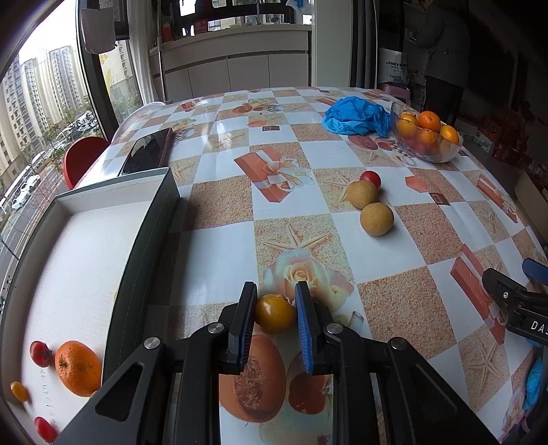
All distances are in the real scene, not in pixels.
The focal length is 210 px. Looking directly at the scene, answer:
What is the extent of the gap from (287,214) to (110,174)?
28.8cm

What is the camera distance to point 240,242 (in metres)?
0.156

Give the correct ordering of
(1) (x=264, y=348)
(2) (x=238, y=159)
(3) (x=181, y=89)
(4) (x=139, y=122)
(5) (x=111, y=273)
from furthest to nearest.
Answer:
(3) (x=181, y=89), (4) (x=139, y=122), (2) (x=238, y=159), (5) (x=111, y=273), (1) (x=264, y=348)

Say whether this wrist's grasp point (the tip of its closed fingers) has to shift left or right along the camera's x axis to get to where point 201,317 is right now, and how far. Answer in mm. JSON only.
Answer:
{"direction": "left", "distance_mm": 47}

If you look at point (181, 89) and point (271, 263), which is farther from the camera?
point (181, 89)

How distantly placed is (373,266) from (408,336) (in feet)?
0.187

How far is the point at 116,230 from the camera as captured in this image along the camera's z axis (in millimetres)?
166

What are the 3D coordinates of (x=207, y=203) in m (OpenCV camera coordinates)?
(-0.064, -0.028, 0.188)

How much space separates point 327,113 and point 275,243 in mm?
287

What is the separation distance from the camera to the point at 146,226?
0.127 meters

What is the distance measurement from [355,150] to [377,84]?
157.8 cm

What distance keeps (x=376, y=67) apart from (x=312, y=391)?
1.751 meters

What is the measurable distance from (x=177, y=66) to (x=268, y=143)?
1477 millimetres

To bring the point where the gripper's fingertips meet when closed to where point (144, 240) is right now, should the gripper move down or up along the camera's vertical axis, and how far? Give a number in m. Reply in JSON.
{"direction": "up", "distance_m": 0.030}

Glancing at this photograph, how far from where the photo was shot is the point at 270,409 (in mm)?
84

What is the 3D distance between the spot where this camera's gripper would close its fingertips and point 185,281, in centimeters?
6.4

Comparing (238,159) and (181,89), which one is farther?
(181,89)

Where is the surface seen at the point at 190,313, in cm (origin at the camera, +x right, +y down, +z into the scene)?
(-5.5, 5.1, 12.1)

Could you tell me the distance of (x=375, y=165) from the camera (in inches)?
8.68

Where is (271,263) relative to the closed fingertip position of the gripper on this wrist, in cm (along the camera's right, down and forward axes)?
(-0.3, -1.4, 1.3)

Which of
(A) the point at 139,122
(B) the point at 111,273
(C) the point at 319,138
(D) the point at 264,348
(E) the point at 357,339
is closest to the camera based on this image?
(E) the point at 357,339

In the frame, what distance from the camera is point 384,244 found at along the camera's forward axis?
0.150 metres

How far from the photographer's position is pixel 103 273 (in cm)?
13.4

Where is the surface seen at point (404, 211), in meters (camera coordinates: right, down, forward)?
(0.121, -0.021, 0.173)

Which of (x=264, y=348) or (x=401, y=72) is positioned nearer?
(x=264, y=348)

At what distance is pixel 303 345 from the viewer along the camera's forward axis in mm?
78

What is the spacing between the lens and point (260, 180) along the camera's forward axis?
0.205 m
